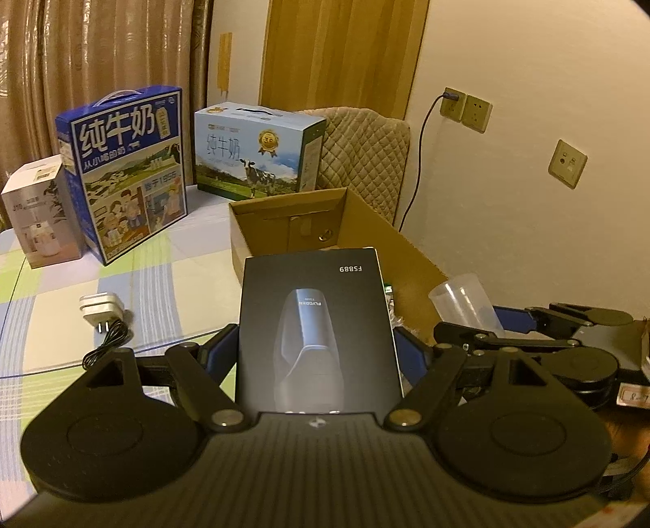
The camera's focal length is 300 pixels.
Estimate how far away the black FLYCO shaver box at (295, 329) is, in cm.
14.8
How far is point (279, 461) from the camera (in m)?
0.047
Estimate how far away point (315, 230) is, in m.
0.547
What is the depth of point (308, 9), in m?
0.563
